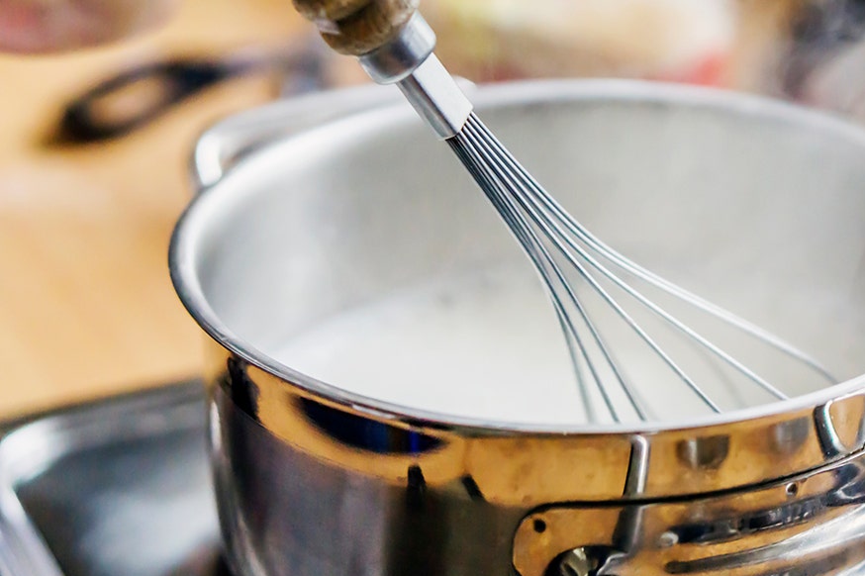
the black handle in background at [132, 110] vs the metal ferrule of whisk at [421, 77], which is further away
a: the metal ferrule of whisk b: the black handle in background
b

